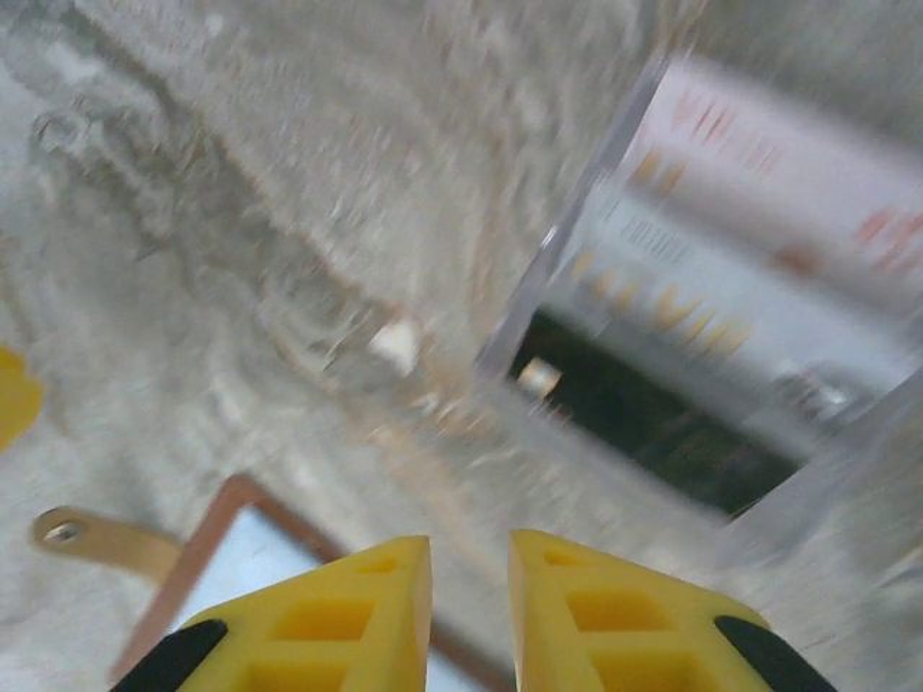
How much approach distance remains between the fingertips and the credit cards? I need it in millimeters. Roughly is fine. 84
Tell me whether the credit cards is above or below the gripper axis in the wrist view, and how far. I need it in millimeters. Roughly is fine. 34 up
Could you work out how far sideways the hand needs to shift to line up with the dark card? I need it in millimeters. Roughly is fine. 57 to the right
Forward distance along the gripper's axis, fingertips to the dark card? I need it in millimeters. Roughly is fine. 78
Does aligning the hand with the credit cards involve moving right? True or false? True
